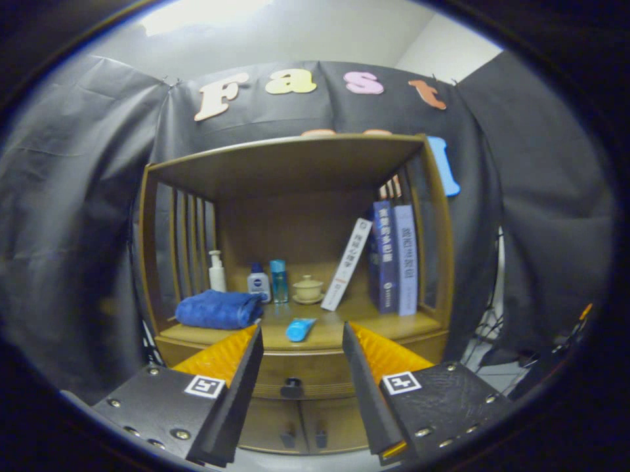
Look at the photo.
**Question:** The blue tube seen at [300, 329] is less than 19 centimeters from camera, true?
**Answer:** No.

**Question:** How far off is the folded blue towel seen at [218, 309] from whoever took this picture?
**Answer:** About 36.5 centimeters.

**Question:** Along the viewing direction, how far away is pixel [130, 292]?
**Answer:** Looks like 54.5 centimeters.

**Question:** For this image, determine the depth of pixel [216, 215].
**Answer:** Somewhere near 64.7 centimeters.

